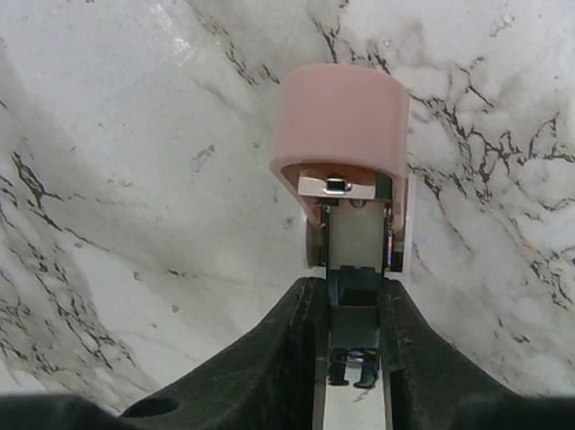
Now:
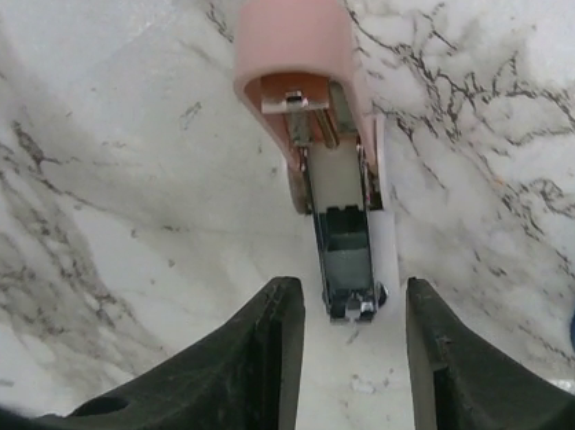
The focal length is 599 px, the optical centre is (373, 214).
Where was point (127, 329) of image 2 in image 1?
[125, 372]
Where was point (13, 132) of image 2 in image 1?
[12, 164]
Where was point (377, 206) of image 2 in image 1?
[396, 269]
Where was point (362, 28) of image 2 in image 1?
[393, 78]
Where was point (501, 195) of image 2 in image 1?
[529, 261]
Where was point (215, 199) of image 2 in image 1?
[224, 246]
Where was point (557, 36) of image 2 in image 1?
out of view
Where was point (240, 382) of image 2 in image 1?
on the gripper
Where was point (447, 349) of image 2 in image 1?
on the gripper
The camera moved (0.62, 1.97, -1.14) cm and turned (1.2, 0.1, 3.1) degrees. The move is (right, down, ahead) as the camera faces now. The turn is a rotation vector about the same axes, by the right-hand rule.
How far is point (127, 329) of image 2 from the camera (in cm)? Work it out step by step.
Same point in image 1: (125, 372)
Lens distortion: small
With the camera's turn undone = (125, 372) rotated by (-1.2, -0.1, -3.1) degrees = (132, 399)
Parallax in y = 399 - 329 = 70 px
Pixels from centre = 399 - 214 = 185 px
Depth = (focal length * move down - pixels from centre * move ahead) / parallax = (599 * 1.97 - 185 * (-1.14)) / 70 = (1180.03 - (-210.9)) / 70 = 1390.93 / 70 = 19.9 cm
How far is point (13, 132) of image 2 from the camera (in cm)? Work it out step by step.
Same point in image 1: (12, 164)
Lens distortion: small
With the camera's turn undone = (12, 164) rotated by (-1.2, -0.1, -3.1) degrees = (9, 196)
Parallax in y = 196 - 132 = 64 px
Pixels from centre = 196 - 214 = -18 px
Depth = (focal length * move down - pixels from centre * move ahead) / parallax = (599 * 1.97 - (-18) * (-1.14)) / 64 = (1180.03 - 20.52) / 64 = 1159.51 / 64 = 18.1 cm
